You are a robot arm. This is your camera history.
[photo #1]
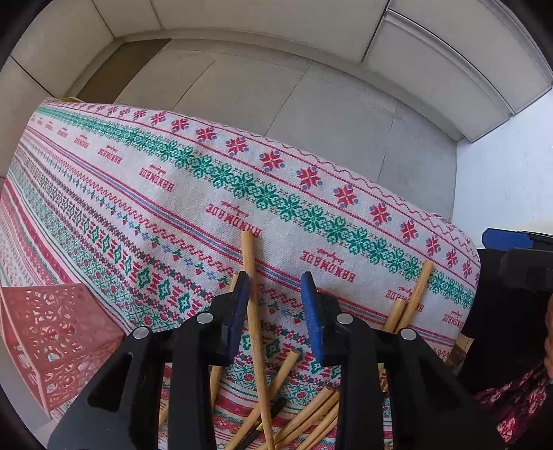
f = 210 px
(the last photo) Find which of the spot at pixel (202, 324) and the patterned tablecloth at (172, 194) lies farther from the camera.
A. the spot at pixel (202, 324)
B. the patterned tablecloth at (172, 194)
B
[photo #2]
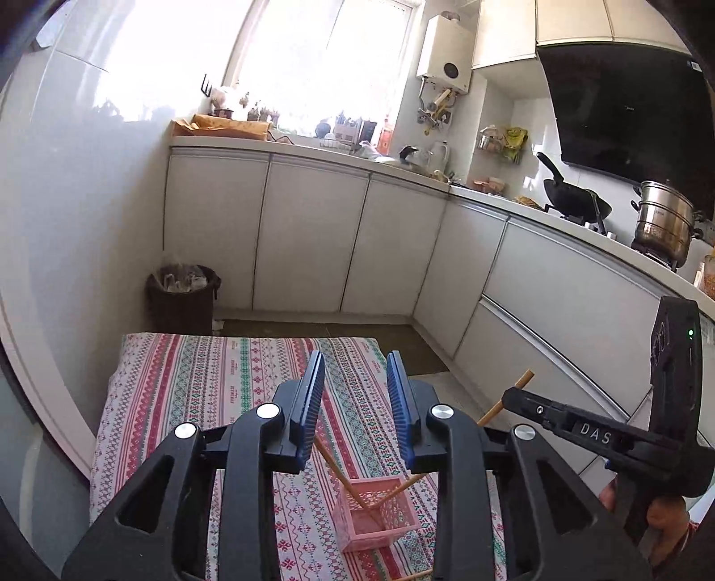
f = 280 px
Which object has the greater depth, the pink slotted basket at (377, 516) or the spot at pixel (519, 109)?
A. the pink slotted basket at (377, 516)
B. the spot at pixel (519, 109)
B
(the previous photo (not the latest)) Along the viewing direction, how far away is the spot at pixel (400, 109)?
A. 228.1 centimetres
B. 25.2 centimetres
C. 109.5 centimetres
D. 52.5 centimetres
D
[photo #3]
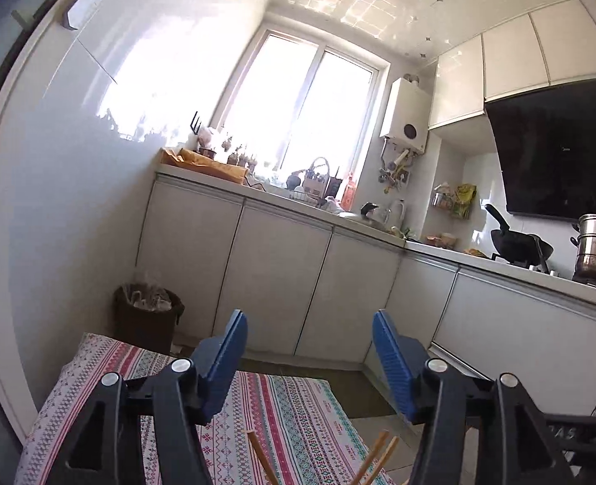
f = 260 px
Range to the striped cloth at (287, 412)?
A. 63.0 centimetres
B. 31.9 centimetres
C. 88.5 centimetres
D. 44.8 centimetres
D
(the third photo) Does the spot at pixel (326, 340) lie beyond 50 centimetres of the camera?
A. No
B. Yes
B
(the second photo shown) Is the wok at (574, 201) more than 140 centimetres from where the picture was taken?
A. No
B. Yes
A
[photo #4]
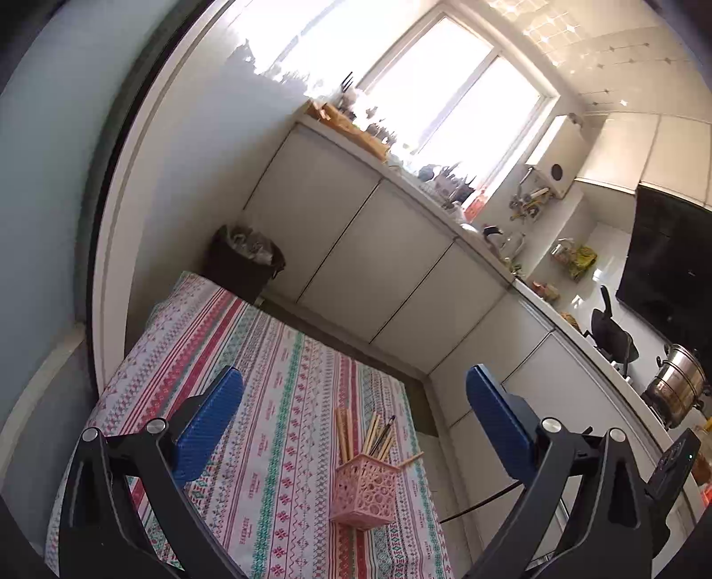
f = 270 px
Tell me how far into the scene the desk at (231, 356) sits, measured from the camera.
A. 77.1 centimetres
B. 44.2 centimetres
B
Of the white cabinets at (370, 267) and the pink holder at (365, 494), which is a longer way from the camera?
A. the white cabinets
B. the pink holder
A
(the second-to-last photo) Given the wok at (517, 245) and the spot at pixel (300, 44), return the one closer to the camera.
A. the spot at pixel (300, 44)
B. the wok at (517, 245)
B
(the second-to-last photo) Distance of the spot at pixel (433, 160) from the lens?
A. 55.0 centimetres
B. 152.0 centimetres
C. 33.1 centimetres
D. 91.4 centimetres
B
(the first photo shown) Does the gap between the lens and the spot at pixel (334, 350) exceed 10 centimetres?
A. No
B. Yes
A
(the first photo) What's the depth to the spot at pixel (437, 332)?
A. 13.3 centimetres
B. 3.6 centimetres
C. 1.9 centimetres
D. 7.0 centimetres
A
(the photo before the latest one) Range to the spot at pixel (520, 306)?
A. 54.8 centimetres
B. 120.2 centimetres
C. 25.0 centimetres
A
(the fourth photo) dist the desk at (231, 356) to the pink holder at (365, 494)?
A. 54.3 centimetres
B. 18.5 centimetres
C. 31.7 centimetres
C
